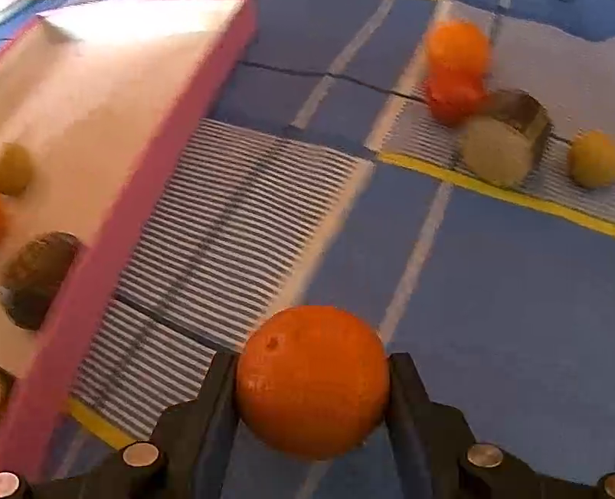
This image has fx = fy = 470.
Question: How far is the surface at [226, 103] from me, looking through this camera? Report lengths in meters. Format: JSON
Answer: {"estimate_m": 0.243}

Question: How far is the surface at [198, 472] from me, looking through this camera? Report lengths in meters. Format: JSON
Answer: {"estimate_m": 0.077}

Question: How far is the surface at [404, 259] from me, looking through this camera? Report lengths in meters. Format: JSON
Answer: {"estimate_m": 0.175}

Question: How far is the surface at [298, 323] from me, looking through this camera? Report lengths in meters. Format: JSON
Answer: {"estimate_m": 0.110}

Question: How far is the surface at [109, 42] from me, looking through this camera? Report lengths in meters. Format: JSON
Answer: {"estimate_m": 0.297}

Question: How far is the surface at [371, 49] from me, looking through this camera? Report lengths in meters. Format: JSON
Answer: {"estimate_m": 0.256}

